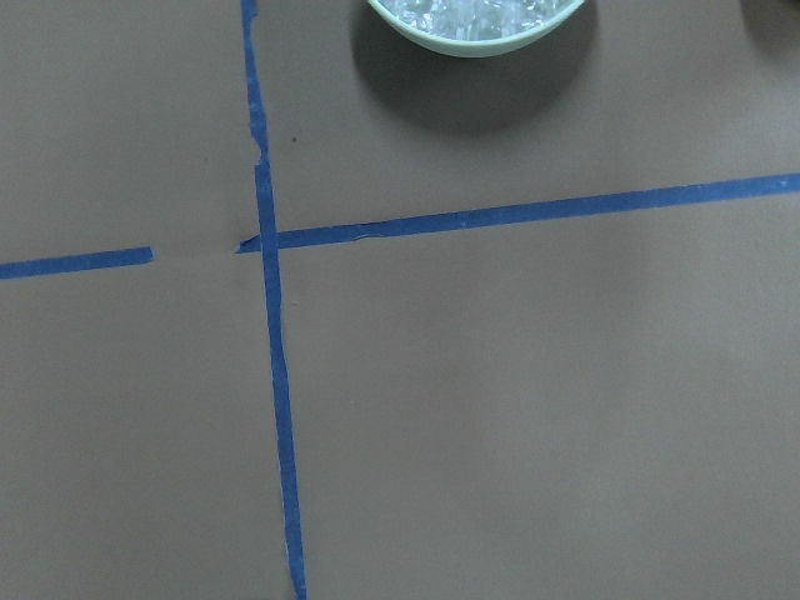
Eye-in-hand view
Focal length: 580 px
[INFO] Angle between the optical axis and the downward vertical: 6°
